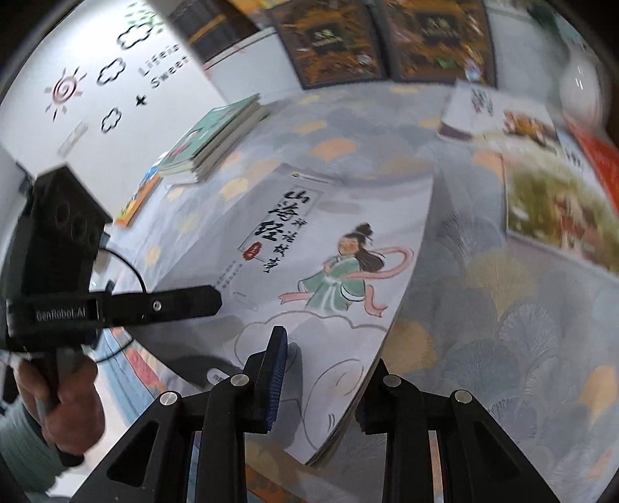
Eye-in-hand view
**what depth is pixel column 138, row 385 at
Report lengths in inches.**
Around 8.7in.

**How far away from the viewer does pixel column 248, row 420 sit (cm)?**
Roughly 6.3cm.

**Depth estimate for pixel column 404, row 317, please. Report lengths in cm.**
Estimated at 15.2cm.

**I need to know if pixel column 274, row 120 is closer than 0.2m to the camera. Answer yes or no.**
No.

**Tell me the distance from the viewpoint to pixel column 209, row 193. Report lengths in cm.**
Close to 33.1cm.

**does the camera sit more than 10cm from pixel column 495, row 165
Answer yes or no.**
Yes.

